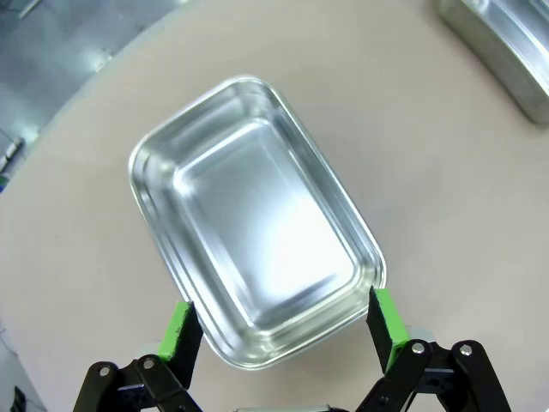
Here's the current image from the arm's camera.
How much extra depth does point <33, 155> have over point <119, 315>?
4.2cm.
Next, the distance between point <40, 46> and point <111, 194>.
228.5cm.
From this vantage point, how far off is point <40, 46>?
154.3cm.
